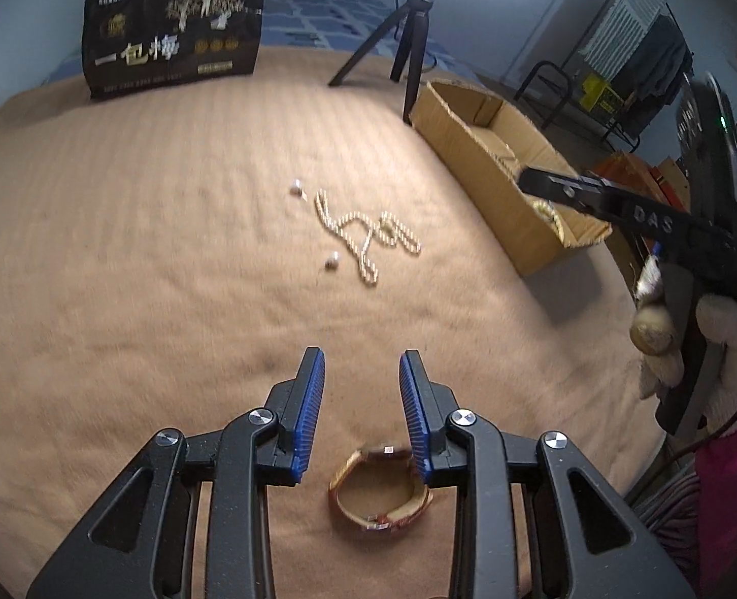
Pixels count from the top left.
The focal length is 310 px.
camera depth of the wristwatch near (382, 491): 17.0 centimetres
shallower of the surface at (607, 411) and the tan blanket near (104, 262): the tan blanket near (104, 262)
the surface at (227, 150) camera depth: 24.6 centimetres
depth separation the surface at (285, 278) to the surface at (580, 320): 8.6 centimetres
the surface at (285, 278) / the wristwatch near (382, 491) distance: 15.6 centimetres
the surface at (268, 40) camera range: 40.7 centimetres
